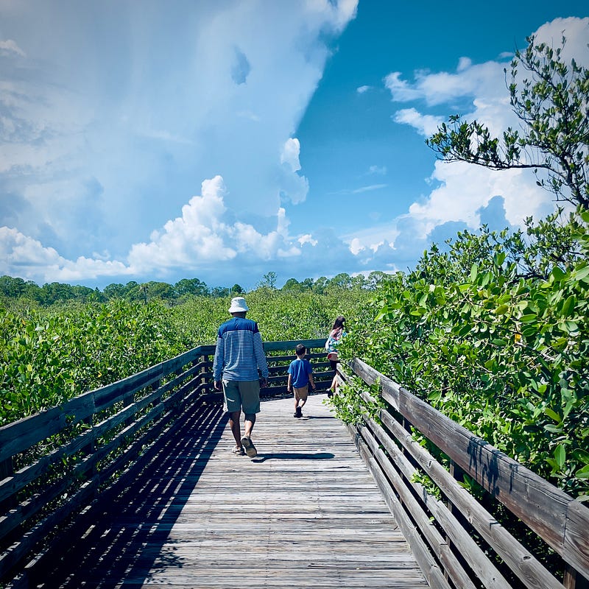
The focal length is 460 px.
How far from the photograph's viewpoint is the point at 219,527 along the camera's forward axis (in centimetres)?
426

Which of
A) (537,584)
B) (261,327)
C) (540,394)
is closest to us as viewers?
(537,584)

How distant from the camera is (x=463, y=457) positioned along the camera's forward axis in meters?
2.64

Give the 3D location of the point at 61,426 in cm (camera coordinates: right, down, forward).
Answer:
(-180, 102, 358)

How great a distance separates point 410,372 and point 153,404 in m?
3.95

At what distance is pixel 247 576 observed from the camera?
11.5 ft

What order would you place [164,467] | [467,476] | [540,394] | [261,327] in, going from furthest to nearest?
[261,327]
[164,467]
[467,476]
[540,394]

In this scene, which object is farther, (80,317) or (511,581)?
(80,317)

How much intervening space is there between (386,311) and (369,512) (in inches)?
86.1

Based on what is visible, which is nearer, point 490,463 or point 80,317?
point 490,463

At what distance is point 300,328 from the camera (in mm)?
14047

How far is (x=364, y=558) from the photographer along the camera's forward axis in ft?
12.1

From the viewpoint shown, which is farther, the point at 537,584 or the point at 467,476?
the point at 467,476

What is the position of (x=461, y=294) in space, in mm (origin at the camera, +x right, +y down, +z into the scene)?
(987, -2, 2730)

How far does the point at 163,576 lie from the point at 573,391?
3.14 meters

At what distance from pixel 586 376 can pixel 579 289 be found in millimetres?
393

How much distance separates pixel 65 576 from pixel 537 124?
25.4ft

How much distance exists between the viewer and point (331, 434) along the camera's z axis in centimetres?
727

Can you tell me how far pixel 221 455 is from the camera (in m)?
6.35

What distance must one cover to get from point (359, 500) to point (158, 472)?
99.2 inches

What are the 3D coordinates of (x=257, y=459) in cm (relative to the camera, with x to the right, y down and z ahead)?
(-49, 219, 612)

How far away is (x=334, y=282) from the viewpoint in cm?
4131

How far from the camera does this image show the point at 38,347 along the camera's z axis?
3957mm
